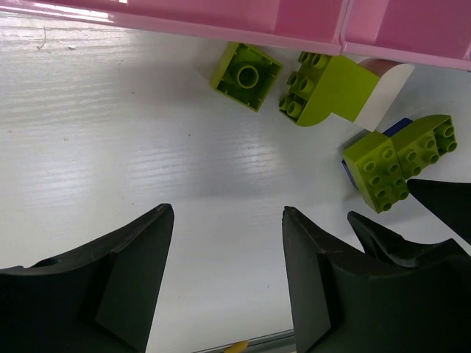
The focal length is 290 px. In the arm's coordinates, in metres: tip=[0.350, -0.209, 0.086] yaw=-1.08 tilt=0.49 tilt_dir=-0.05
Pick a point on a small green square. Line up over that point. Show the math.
Small green square: pixel (246, 73)
Where the gripper would land: (201, 158)
Gap right in the picture ≈ 0.026 m
Gap up in the picture ≈ 0.061 m
Picture right, in the arm's axes = (cos(yaw), sin(yaw)) = (cos(-1.08), sin(-1.08)) = (0.471, -0.882)
Picture up, in the arm's axes = (-sin(yaw), cos(yaw)) = (0.882, 0.471)
Move = gap right × picture right + gap up × picture up = 0.026 × (0.471, -0.882) + 0.061 × (0.882, 0.471) = (0.066, 0.006) m
Goal = tip + move = (0.350, -0.209) + (0.066, 0.006) = (0.416, -0.203) m
Distance to move = √(0.066² + 0.006²) = 0.066 m
Already lined up (within 0.02 m)? 0.066 ≥ 0.02, so no
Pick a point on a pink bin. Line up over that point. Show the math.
Pink bin: pixel (413, 31)
Where the gripper would land: (201, 158)
Gap right in the picture ≈ 0.122 m
Gap up in the picture ≈ 0.084 m
Picture right, in the arm's axes = (cos(yaw), sin(yaw)) = (cos(-1.08), sin(-1.08)) = (0.471, -0.882)
Picture up, in the arm's axes = (-sin(yaw), cos(yaw)) = (0.882, 0.471)
Move = gap right × picture right + gap up × picture up = 0.122 × (0.471, -0.882) + 0.084 × (0.882, 0.471) = (0.132, -0.068) m
Goal = tip + move = (0.350, -0.209) + (0.132, -0.068) = (0.482, -0.277) m
Distance to move = √(0.132² + (-0.068)²) = 0.148 m
Already lined up (within 0.02 m)? 0.148 ≥ 0.02, so no
